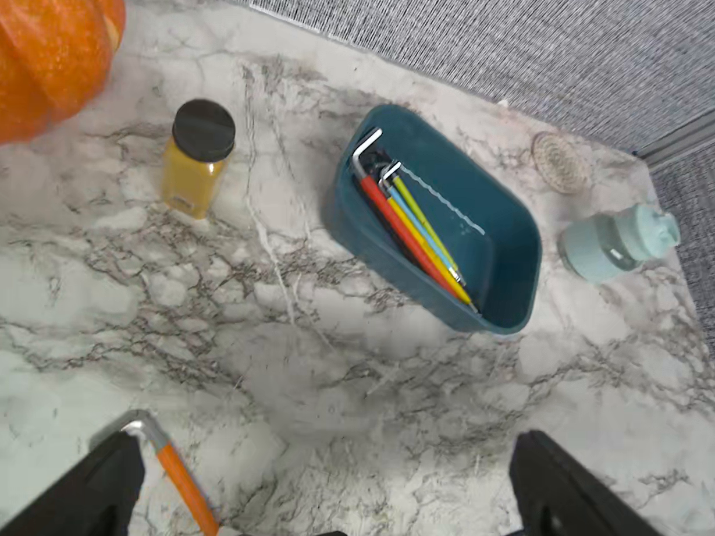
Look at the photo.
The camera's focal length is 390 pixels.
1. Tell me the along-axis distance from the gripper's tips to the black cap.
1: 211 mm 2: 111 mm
1: 211 mm
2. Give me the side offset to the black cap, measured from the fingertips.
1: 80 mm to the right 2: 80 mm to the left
2: 80 mm to the left
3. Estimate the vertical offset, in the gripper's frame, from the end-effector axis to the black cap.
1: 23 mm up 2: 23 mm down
1: 23 mm up
